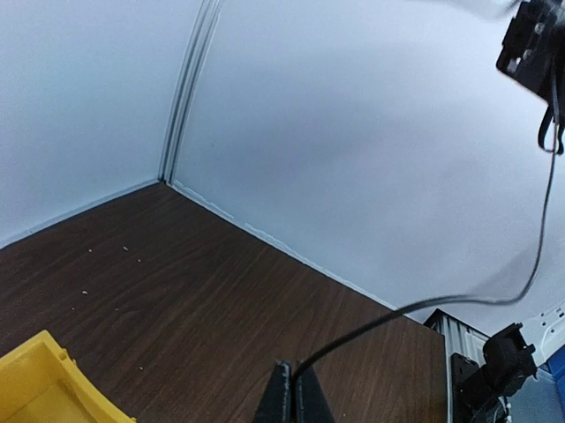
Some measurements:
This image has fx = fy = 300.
Depth estimate for the point at [531, 213], please.
Options: 27.1 cm | 70.8 cm | 43.8 cm
43.8 cm

Depth estimate for the point at [486, 388], please.
Options: 61.7 cm | 33.5 cm
33.5 cm

Depth estimate for the point at [489, 286], please.
Options: 94.9 cm | 51.4 cm
51.4 cm

Depth estimate for the point at [261, 252], please.
Options: 33.6 cm | 91.1 cm | 20.4 cm | 55.3 cm
55.3 cm

